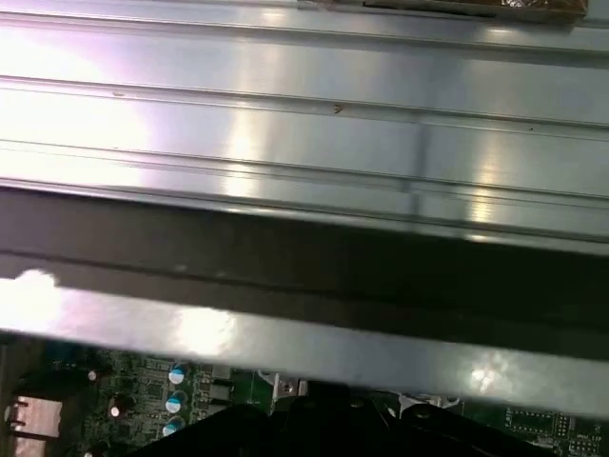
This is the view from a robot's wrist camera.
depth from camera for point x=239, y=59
Point x=239, y=59 sits about 21.1 cm away.
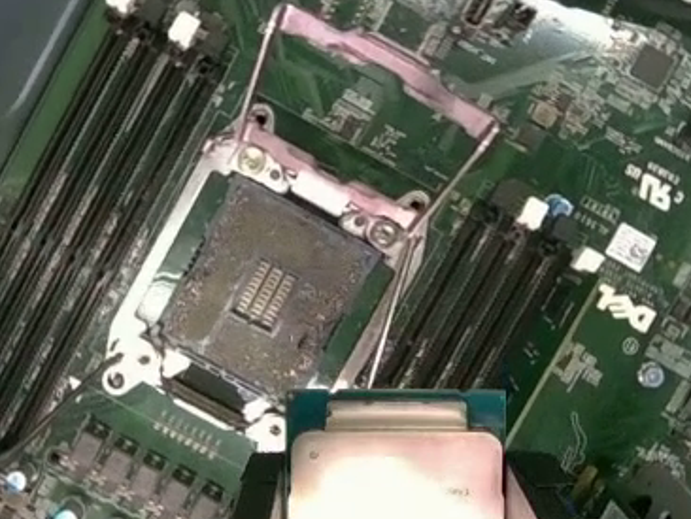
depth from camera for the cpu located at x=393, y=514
The cpu located at x=393, y=514 sits about 15.3 cm away.
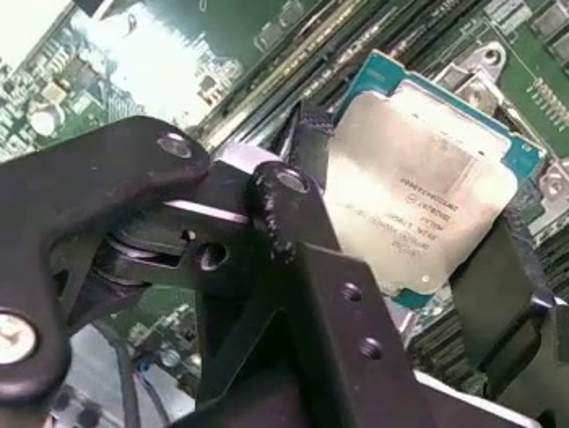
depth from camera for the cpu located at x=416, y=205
The cpu located at x=416, y=205 sits about 14.6 cm away.
